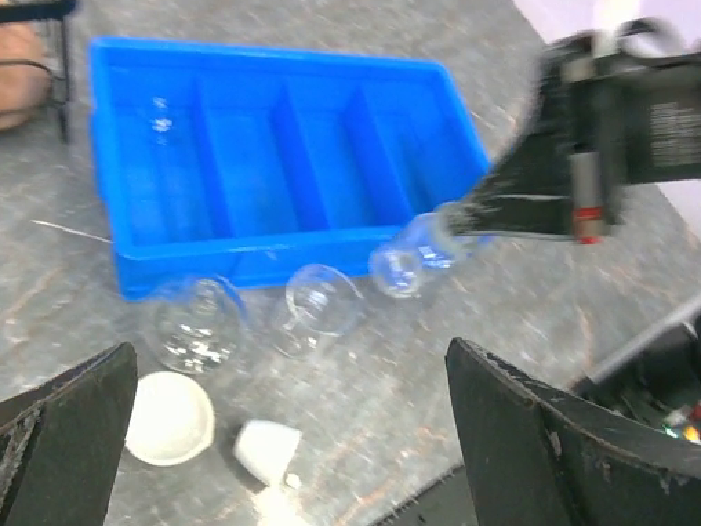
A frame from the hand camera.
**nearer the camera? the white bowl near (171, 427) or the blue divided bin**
The white bowl

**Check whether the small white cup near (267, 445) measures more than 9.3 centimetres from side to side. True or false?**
False

